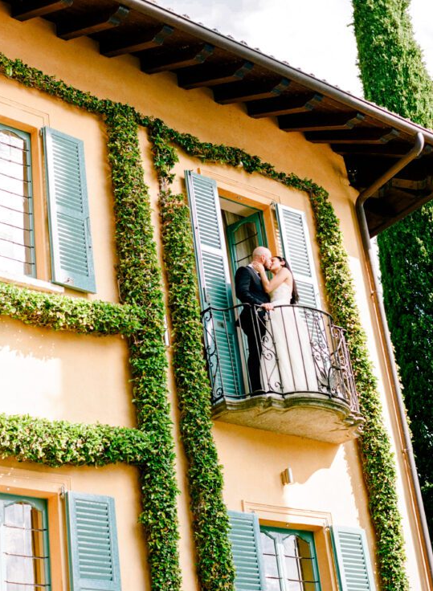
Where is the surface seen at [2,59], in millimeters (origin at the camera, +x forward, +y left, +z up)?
(10181, 1885, 2079)

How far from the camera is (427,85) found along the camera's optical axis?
18.3 metres

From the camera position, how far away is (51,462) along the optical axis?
8.74m

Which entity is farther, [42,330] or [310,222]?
[310,222]

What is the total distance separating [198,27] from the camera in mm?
10789

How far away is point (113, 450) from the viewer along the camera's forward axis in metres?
9.14

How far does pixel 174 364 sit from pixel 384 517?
2.64 metres

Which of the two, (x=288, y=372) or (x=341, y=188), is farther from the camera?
(x=341, y=188)

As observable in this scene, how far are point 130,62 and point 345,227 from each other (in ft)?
10.1

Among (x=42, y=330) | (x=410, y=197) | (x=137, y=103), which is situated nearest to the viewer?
(x=42, y=330)

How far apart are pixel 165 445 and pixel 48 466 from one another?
115cm

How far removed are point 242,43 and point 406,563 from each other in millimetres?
5178

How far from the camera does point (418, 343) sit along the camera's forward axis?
16.6 m

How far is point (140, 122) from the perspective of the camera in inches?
438

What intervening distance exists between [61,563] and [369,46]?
12395 mm

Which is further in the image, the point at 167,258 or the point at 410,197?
the point at 410,197

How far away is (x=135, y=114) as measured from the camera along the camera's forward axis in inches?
438

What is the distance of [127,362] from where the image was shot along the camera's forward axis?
32.3ft

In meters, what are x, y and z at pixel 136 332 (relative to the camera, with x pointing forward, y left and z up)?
(9.93, 0.69, -0.32)

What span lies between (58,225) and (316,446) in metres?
3.24

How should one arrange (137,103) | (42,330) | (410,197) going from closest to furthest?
(42,330), (137,103), (410,197)

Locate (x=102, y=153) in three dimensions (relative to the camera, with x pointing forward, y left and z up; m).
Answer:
(10.74, 1.06, 1.31)

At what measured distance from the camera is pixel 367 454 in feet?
37.2
